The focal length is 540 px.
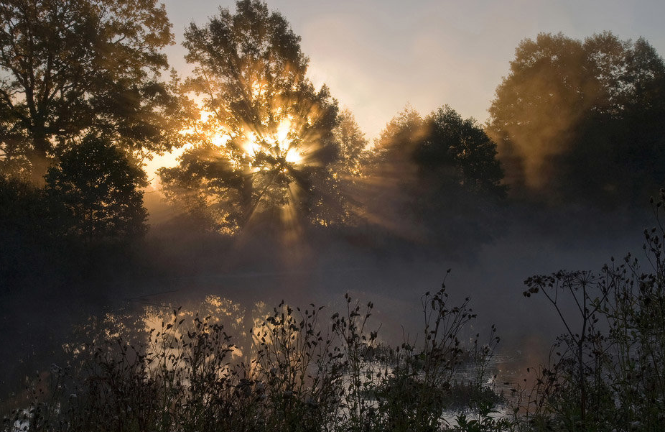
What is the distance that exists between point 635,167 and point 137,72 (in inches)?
1053

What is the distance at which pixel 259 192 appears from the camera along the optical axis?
87.2ft

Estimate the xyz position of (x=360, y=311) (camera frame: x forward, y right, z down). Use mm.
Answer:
(14088, 739, 2502)

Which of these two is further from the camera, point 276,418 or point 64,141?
point 64,141

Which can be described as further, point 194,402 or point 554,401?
point 554,401

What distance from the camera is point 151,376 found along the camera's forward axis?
20.6 ft

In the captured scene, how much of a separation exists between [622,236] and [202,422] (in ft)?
104

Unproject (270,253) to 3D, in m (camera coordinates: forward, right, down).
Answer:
(26.02, -3.03, 1.81)

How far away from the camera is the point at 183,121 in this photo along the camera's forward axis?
85.0 feet

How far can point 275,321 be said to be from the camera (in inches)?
184

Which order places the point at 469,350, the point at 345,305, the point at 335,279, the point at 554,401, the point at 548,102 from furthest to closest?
the point at 548,102, the point at 335,279, the point at 345,305, the point at 469,350, the point at 554,401

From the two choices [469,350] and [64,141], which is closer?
[469,350]

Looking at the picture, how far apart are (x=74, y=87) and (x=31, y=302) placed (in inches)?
368

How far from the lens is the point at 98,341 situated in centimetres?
1124

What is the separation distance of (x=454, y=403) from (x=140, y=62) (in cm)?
2156

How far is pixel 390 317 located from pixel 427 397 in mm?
10129

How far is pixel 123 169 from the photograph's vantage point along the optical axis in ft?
68.2

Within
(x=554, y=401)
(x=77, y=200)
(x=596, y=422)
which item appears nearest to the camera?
(x=596, y=422)

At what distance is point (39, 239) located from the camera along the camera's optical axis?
17095 millimetres

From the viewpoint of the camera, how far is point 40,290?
56.2ft

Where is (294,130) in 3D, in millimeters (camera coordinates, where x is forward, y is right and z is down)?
(27307, -1973, -4374)

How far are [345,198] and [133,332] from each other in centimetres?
1778

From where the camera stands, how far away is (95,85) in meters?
21.8
